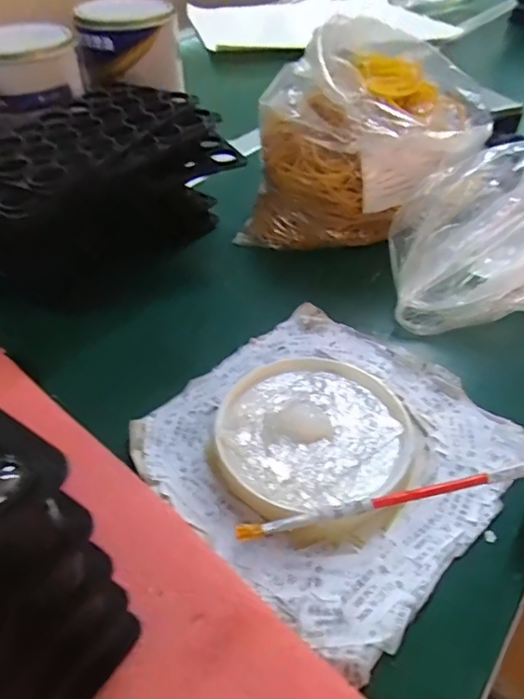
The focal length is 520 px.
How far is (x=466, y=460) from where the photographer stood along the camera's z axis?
1.060 feet

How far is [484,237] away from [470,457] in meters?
0.19

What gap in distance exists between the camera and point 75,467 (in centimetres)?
30.2

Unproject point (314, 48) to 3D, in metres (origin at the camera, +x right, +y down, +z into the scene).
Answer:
(0.042, -0.242, 0.428)

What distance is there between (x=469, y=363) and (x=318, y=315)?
0.406 ft

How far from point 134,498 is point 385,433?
0.514 ft

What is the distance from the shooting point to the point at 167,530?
0.915ft

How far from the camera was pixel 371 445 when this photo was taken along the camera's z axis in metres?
0.32

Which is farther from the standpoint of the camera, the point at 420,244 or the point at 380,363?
the point at 420,244

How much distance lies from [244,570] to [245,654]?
0.04 metres

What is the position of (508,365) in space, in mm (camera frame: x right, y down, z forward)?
(192, 13, 410)

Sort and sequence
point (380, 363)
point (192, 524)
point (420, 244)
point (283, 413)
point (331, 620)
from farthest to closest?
point (420, 244), point (380, 363), point (283, 413), point (192, 524), point (331, 620)

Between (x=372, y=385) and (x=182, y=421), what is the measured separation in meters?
0.13

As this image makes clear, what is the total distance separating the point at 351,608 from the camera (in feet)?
0.84

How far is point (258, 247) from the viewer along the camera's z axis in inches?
19.76

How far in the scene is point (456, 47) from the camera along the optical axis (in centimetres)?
119.5

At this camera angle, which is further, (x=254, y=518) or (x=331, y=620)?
(x=254, y=518)

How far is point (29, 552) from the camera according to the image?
0.15 metres

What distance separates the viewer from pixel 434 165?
45.9 centimetres

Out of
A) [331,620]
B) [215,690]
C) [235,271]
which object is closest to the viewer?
[215,690]

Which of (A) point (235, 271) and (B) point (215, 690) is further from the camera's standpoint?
(A) point (235, 271)

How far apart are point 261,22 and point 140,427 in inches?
53.57

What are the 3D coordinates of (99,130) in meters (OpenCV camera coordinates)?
(-0.125, -0.168, 0.401)
